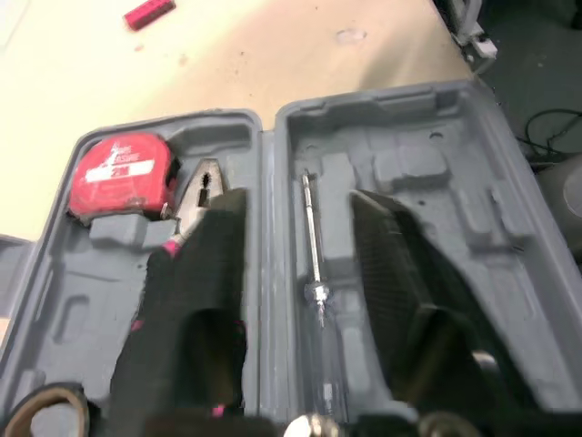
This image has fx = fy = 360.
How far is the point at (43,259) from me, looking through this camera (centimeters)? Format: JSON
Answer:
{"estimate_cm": 18.4}
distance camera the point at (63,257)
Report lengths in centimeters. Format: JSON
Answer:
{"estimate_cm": 19.3}
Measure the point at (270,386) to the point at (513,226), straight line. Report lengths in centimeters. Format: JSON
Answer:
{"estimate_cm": 12.0}
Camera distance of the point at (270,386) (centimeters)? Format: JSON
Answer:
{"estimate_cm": 13.3}
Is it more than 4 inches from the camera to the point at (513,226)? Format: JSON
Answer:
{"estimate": true}
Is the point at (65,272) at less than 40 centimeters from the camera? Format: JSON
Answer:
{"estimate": true}
